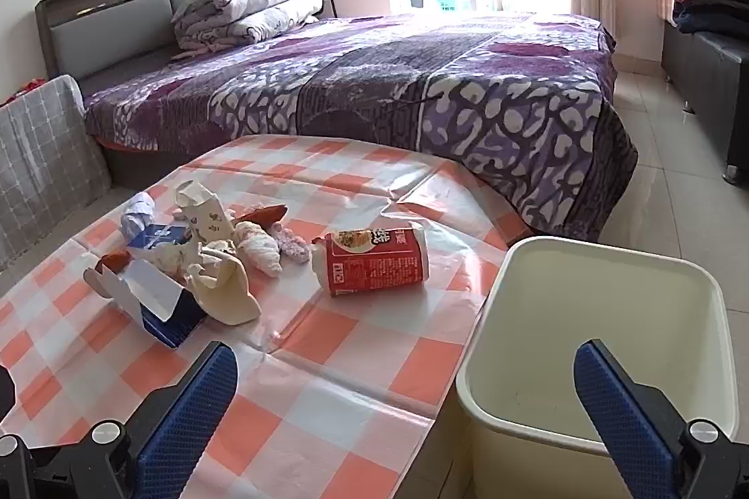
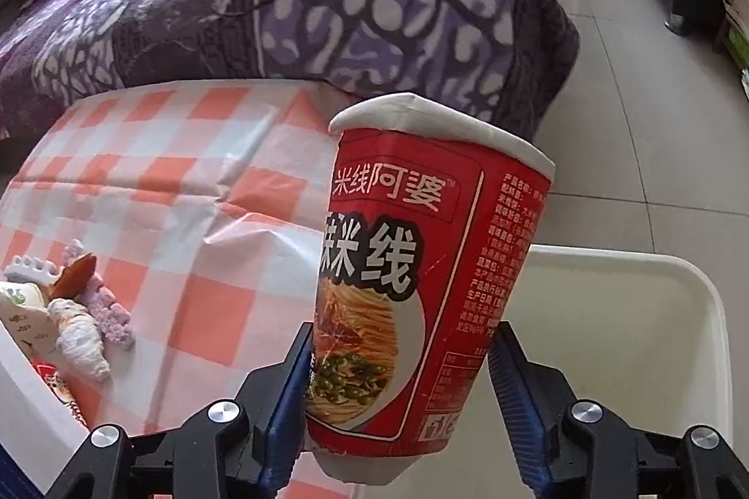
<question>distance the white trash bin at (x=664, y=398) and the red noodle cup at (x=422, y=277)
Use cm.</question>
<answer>29.4 cm</answer>
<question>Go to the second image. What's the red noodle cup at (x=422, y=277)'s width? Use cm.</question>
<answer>4.5 cm</answer>
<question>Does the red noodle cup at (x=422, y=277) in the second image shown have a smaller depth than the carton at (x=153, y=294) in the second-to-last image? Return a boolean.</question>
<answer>true</answer>
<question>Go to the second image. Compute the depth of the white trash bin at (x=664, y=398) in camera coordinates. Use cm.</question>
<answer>26.4 cm</answer>
